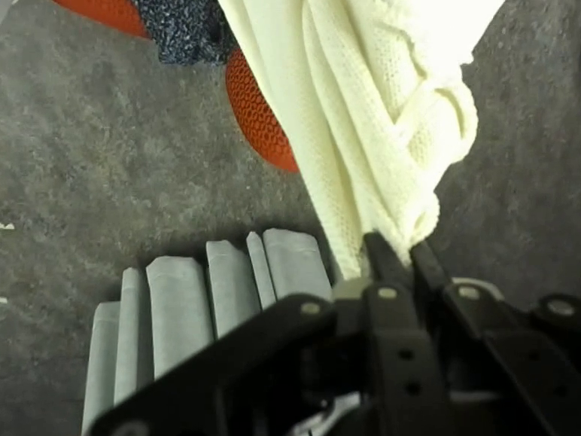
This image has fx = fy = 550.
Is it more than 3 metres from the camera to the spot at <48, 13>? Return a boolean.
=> False
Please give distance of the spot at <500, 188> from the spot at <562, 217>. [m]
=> 0.41 metres or so.
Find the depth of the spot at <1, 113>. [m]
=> It's 1.74 metres away.
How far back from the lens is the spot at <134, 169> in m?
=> 1.96 metres.
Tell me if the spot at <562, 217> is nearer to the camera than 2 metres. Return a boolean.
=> False
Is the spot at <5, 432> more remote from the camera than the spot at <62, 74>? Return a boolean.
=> True
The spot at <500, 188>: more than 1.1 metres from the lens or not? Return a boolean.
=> True
